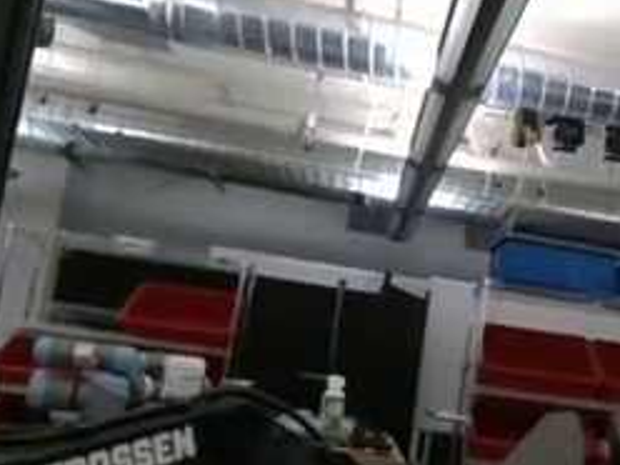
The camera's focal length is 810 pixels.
- Report the point-to-point distance between the spot at (x=533, y=166) and the spot at (x=416, y=21). (in metres)
- 1.34 m
- what depth is the spot at (x=168, y=191) at
(in metres)
- 5.34 m
- quick check: the spot at (x=533, y=166) or the spot at (x=373, y=371) closer to cam?
- the spot at (x=373, y=371)
